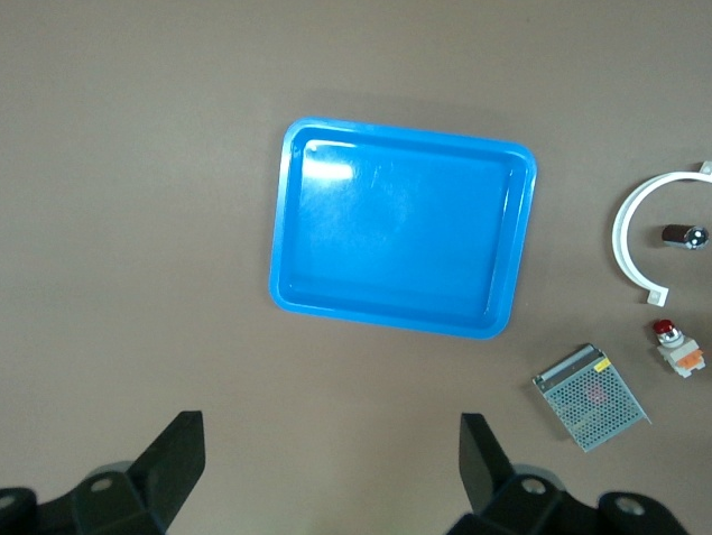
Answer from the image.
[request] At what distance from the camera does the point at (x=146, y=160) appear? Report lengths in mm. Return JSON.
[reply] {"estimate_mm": 617}
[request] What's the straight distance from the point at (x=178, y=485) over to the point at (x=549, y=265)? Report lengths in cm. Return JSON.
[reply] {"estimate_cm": 58.2}
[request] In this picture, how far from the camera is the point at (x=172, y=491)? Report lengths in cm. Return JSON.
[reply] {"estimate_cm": 12.6}
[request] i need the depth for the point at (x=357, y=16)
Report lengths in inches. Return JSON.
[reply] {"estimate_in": 22.5}
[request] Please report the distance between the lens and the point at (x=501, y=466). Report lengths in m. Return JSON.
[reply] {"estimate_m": 0.115}
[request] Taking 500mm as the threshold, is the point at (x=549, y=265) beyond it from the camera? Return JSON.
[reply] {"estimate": true}
